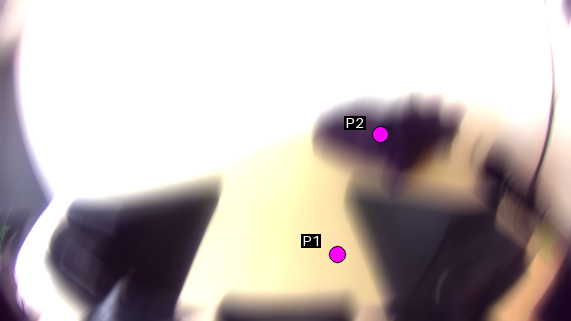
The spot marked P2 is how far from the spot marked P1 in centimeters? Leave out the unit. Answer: 15.4
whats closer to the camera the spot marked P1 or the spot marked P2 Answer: spot marked P1
